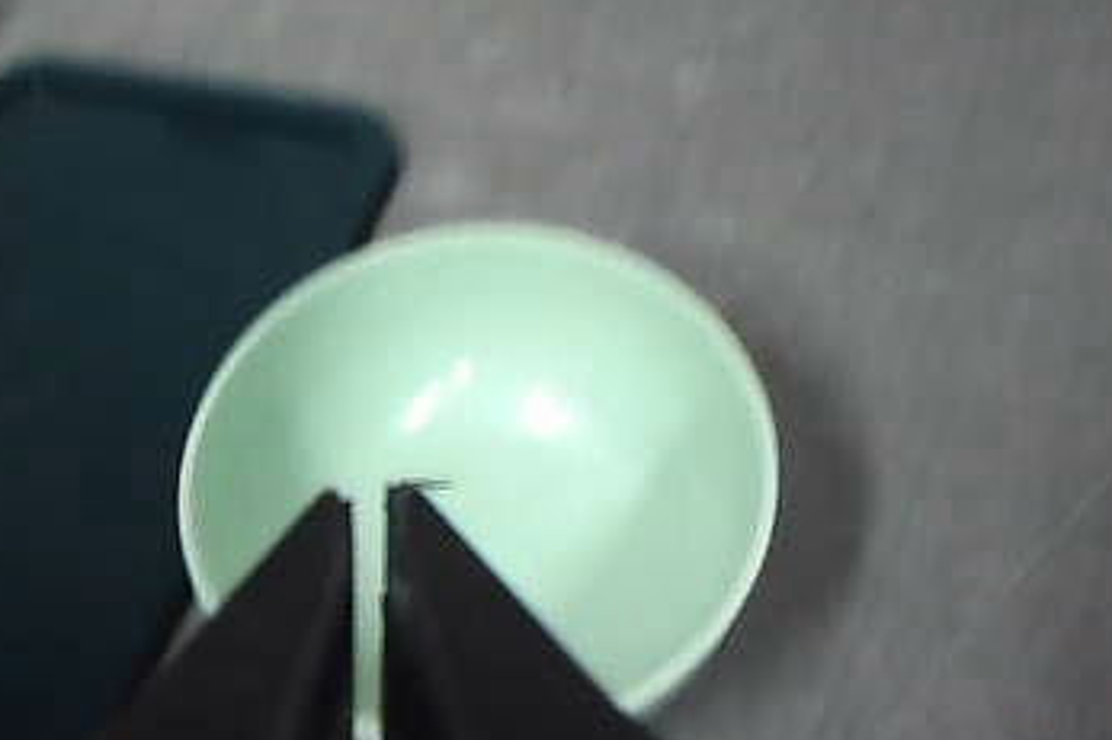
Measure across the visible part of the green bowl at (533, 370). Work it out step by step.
Actual span: about 13.5 cm
Opposite edges: (181, 508), (773, 444)
Apparent span = sqrt((773 - 181)^2 + (508 - 444)^2) = 595 px
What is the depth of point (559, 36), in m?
0.498
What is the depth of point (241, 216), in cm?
46.3
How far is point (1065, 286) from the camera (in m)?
0.398
